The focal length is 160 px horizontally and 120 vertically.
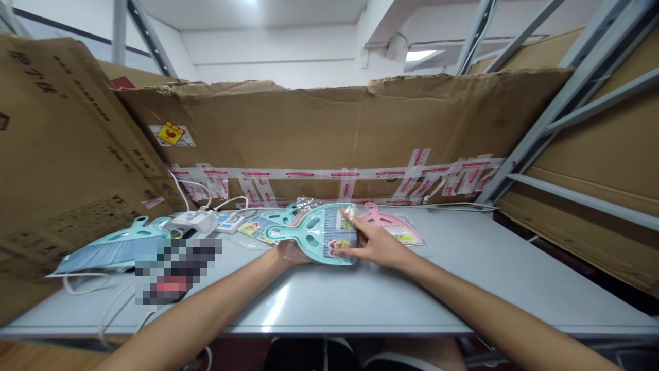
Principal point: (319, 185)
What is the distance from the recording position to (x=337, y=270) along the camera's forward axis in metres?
0.361

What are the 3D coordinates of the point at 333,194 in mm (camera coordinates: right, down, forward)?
(49, 40, 572)

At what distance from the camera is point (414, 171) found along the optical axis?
481 millimetres

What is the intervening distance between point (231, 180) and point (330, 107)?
1.312 ft

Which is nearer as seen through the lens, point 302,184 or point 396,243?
point 396,243

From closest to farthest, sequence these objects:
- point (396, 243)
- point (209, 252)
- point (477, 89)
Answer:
point (396, 243), point (477, 89), point (209, 252)

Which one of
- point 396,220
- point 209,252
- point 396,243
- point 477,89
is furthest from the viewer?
point 396,220

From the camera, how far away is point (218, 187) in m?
0.552

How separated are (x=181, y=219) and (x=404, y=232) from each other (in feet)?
2.205

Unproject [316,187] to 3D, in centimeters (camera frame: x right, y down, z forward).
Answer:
(-1.1, 0.6, 54.5)

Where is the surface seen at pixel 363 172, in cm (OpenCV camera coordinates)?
(12.9, -5.2, 47.7)

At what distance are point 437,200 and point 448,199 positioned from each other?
0.120ft

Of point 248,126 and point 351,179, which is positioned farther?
point 351,179

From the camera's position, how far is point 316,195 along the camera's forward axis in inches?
22.52

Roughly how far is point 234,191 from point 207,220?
14.8cm

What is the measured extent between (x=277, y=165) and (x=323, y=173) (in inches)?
5.35

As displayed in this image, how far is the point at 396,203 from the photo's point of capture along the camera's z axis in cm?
60.3

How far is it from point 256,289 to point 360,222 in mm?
256

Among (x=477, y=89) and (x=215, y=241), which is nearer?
(x=477, y=89)

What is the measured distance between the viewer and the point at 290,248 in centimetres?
33.5

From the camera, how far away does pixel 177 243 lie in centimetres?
37.2

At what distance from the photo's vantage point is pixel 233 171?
19.63 inches

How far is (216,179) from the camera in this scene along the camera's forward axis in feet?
1.736
